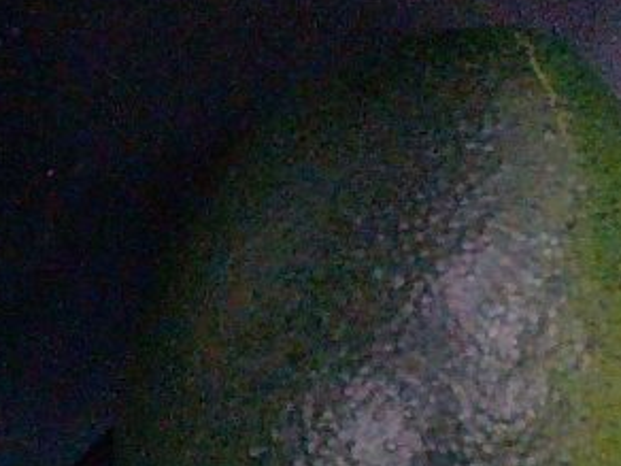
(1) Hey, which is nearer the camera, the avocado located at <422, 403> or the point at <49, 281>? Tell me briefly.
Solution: The avocado located at <422, 403>, I think.
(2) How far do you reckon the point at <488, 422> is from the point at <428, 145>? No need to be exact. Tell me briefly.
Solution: ~2 centimetres
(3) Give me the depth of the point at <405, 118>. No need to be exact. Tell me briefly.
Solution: 7 centimetres from the camera.
